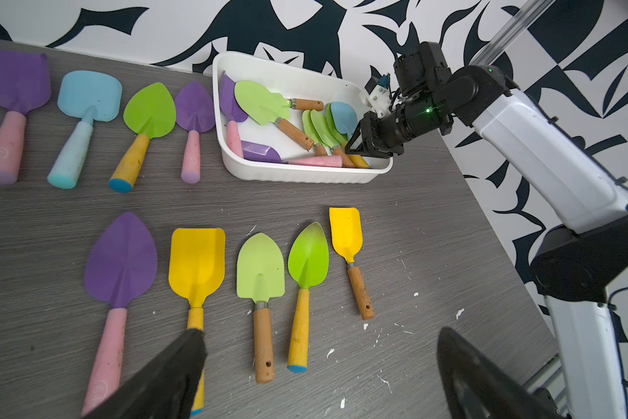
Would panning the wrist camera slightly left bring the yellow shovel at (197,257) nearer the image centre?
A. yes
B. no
A
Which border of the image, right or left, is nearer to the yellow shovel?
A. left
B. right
A
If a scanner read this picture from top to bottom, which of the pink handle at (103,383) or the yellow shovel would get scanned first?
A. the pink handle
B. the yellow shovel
B
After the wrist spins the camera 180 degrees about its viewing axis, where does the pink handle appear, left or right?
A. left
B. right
B
